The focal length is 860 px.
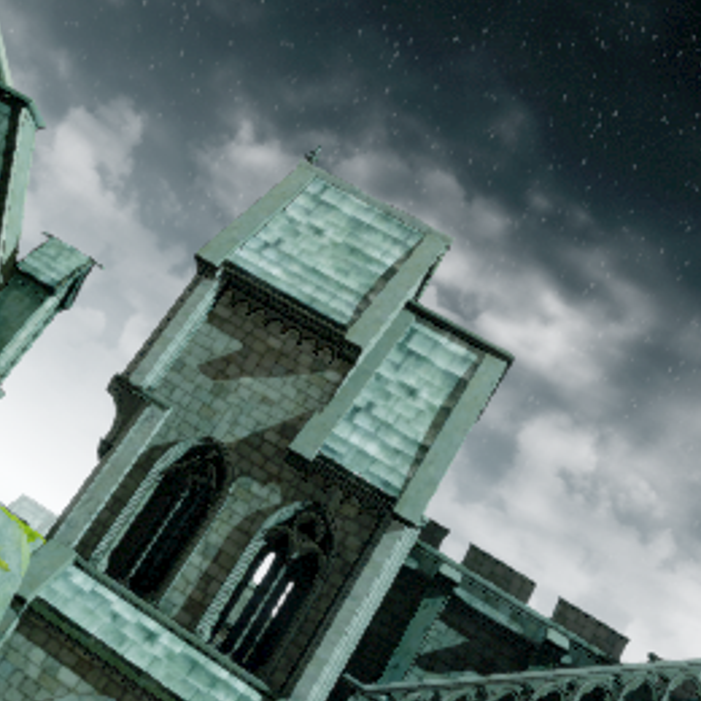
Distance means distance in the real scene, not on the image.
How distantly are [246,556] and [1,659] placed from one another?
6.14 metres

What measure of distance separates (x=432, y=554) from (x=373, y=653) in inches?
124

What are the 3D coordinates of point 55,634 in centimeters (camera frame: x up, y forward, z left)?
(-667, 2017, 703)

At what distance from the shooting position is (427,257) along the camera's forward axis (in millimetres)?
26371

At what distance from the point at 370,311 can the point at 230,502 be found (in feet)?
21.2

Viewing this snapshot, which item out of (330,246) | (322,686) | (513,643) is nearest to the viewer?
(322,686)

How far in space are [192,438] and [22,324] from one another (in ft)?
19.7

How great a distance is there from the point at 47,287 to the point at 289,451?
7411 mm

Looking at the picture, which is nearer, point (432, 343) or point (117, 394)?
point (117, 394)

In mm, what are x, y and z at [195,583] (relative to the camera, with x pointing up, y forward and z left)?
(-5758, 21433, 3932)

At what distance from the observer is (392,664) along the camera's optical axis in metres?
23.7

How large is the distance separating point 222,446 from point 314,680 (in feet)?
20.3

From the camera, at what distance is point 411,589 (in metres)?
24.7

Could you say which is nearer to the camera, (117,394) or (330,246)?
(117,394)

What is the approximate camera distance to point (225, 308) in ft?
79.2

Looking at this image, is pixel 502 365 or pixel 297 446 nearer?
pixel 297 446

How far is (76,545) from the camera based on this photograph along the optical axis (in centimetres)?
2162

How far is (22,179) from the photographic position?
1983 cm

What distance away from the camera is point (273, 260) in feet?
81.2

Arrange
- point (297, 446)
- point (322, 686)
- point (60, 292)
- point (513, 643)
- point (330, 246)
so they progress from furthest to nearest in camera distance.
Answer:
point (330, 246) > point (513, 643) > point (297, 446) > point (322, 686) > point (60, 292)

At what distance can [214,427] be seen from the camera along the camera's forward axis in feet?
75.0

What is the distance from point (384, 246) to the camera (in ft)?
86.6

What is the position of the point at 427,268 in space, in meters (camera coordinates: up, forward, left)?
(2.51, 26.01, -2.20)
